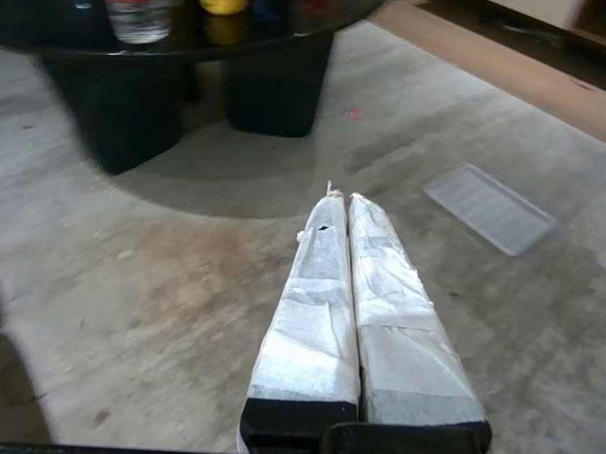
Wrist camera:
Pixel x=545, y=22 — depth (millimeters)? 1660 mm.
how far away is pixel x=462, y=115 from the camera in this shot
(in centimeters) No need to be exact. 138 cm.
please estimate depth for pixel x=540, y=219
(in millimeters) 1073 mm.
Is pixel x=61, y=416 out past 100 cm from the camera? No.
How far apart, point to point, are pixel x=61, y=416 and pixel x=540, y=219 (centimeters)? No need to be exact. 107 cm.
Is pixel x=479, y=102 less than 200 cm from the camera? Yes.
